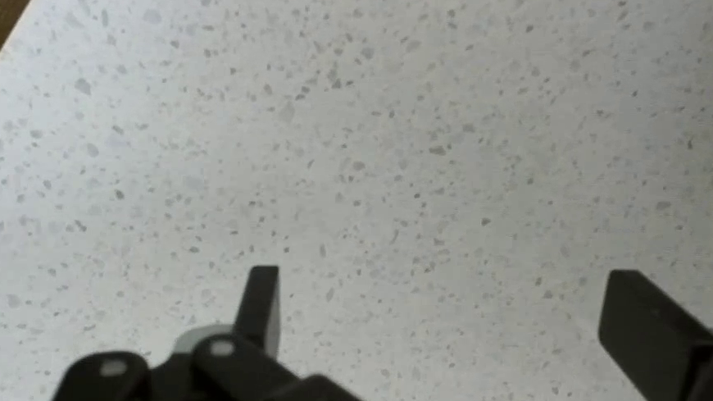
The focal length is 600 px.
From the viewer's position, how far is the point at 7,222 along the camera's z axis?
21.3cm

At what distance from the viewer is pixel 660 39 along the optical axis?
22.3 centimetres

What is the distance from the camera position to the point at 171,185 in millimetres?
216

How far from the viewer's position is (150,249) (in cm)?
22.3

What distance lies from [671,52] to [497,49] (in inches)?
2.53

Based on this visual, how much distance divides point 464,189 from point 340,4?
0.081 metres

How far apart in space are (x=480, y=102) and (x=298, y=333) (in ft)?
0.376

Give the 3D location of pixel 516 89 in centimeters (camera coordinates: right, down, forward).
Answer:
(5.7, -4.0, 22.2)

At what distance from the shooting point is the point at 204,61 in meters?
0.205

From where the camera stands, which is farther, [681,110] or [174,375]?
[681,110]

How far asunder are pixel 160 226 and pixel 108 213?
0.062ft

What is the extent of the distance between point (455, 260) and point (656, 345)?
0.354 feet

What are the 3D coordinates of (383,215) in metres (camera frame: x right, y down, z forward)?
(0.010, 0.006, 0.230)

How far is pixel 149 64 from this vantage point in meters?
0.203

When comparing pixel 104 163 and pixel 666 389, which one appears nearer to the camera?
pixel 666 389

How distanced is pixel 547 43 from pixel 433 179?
0.202ft

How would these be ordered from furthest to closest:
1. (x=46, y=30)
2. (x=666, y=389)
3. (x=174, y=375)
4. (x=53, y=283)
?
1. (x=53, y=283)
2. (x=46, y=30)
3. (x=666, y=389)
4. (x=174, y=375)

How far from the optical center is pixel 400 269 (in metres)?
0.239

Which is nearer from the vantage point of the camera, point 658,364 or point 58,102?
point 658,364

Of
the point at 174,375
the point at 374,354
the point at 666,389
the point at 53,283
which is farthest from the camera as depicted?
the point at 374,354

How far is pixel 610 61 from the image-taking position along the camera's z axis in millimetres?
223

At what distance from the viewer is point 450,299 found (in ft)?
0.807

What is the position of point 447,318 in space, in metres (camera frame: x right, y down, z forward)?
(0.037, 0.049, 0.249)
